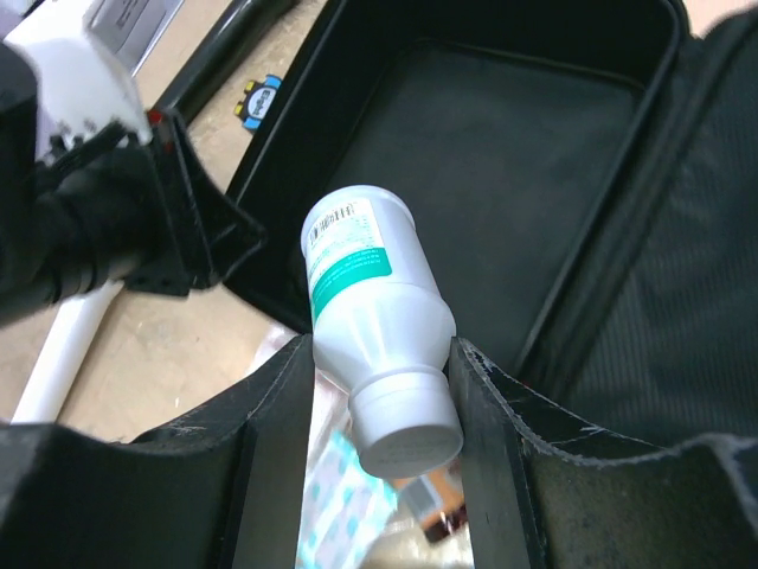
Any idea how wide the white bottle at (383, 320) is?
4.3cm
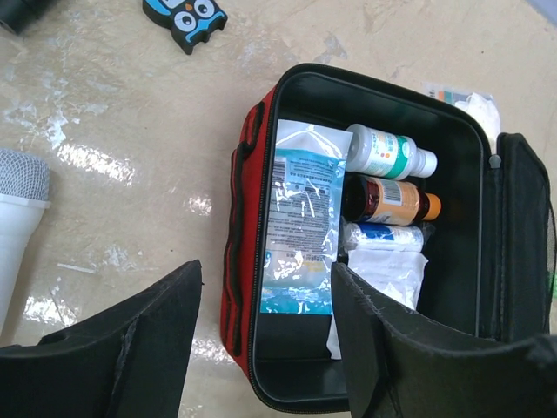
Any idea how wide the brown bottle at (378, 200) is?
4.2cm
